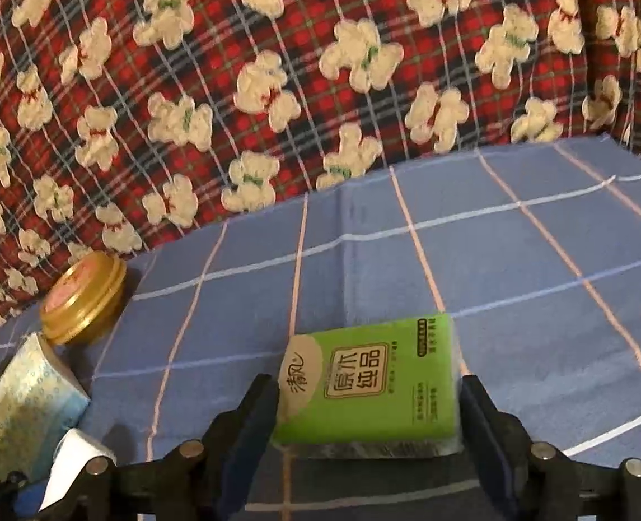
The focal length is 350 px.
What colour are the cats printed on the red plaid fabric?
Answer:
The prints on the red plaid fabric are not cats but cream-coloured teddy bears.
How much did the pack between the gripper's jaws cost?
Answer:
Can't tell from the photo
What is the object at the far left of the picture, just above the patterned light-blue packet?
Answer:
A round gold container
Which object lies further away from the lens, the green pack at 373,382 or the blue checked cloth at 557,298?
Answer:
Looks like the blue checked cloth.
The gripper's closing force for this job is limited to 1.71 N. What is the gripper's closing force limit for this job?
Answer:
The closing force is limited to 1.71 N.
